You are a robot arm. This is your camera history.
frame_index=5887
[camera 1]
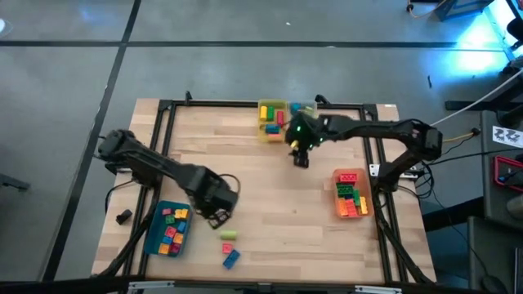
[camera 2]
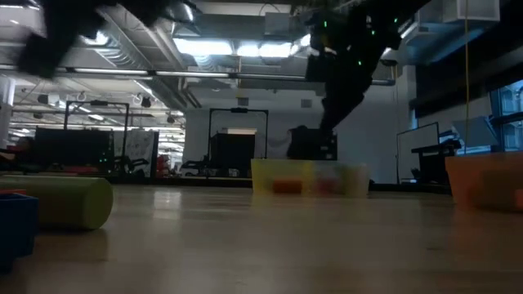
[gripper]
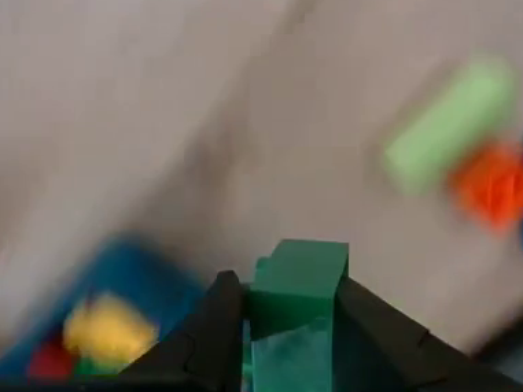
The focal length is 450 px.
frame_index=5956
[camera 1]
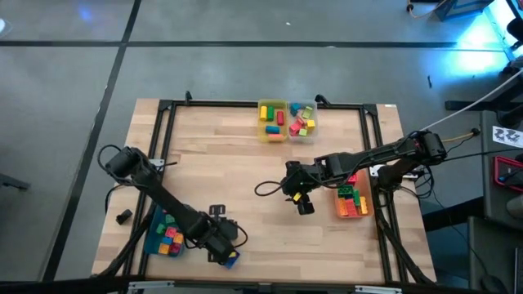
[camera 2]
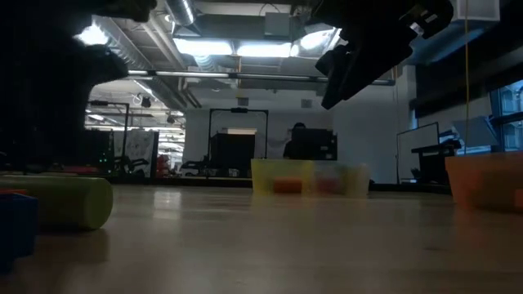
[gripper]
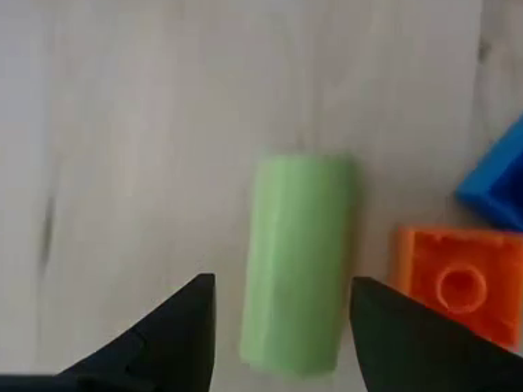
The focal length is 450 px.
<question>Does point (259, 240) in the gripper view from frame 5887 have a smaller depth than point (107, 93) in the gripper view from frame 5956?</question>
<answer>no</answer>
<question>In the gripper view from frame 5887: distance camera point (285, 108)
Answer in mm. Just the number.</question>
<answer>219</answer>
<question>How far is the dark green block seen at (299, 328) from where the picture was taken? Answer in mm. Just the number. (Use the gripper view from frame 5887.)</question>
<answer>96</answer>
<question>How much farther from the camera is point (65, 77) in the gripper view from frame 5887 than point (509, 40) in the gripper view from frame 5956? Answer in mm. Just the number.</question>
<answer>58</answer>
